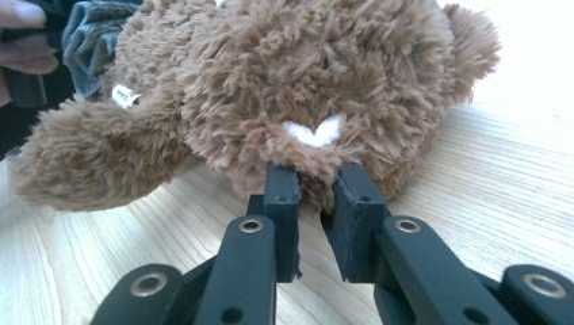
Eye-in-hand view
Along the camera's viewing axis, the spot at pixel (172, 111) is 0.166 m out.
Looking through the camera, the spot at pixel (393, 91) is about 0.098 m away.
The distance from the camera to the spot at pixel (191, 291) comes out to 0.059 m.
From the viewpoint of this photo, the spot at pixel (65, 298) is 0.185 m away.
The spot at pixel (471, 68) lies at roughly 0.125 m from the camera.
As far as I can tell, the spot at pixel (496, 87) is 0.175 m from the camera.
The spot at pixel (290, 75) is at a depth of 0.093 m.
